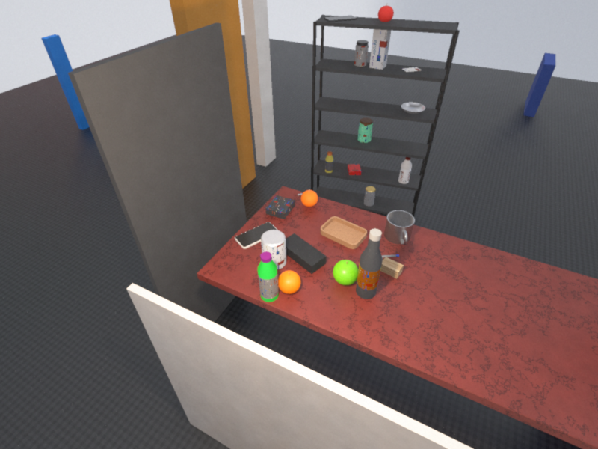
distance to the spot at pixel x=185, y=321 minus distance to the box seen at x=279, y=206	-0.50 m
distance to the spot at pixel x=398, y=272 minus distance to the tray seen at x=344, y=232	-0.18 m
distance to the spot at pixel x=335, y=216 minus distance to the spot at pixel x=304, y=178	-1.42 m
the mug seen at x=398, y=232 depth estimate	1.21 m
